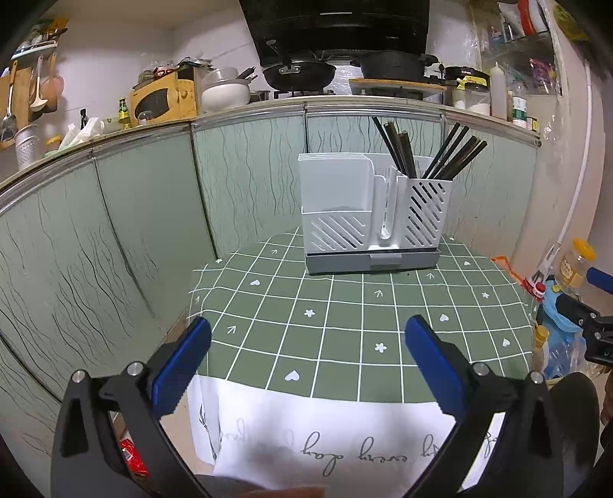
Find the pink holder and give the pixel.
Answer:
I can't spot any pink holder.
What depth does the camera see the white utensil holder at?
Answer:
It's roughly 0.344 m from the lens.
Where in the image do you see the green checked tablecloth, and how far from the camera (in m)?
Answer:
<345, 318>, 0.306 m
